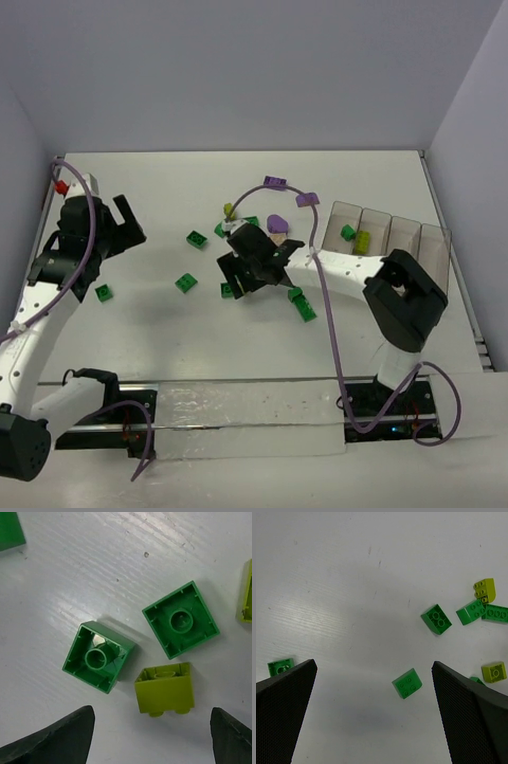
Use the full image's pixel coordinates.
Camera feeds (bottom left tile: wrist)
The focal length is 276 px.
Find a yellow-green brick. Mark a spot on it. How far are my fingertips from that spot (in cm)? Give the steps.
Where the fingertips would meet: pixel (151, 712), depth: about 14.9 cm
Yellow-green brick: pixel (165, 689), depth: about 15.3 cm
Ahead = object depth - fingertip depth = 15.3 - 14.9 = 0.4 cm
Right of the fingertips: about 0.8 cm
Down from the fingertips: about -1.2 cm
Distance = sqrt(ahead^2 + right^2 + down^2) = sqrt(0.4^2 + 0.8^2 + (-1.2)^2) = 1.5 cm
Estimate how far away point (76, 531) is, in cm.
15.9
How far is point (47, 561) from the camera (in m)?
0.166
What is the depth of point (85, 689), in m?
0.189
